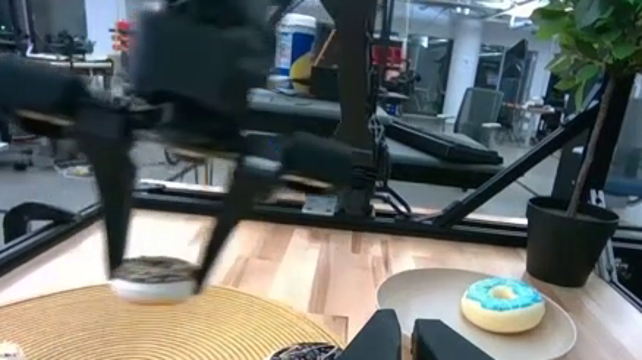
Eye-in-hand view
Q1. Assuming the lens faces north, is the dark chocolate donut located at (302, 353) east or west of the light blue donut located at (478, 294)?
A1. West

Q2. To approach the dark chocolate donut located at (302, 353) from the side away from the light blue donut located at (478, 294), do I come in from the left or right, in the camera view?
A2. Left

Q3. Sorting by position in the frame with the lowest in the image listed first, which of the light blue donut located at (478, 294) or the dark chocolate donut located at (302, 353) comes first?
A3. The dark chocolate donut

